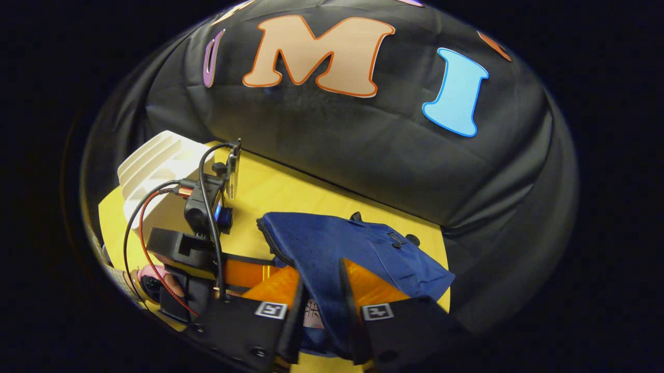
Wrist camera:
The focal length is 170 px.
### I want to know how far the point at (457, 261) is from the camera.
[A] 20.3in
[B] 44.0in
[A]

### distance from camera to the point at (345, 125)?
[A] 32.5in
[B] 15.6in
[B]

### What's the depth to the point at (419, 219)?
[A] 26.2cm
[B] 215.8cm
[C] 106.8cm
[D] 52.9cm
[D]

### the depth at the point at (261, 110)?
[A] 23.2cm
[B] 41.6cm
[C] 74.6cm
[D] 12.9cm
[B]

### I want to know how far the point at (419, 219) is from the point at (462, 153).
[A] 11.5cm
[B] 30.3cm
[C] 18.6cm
[B]

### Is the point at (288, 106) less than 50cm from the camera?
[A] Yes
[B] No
[A]

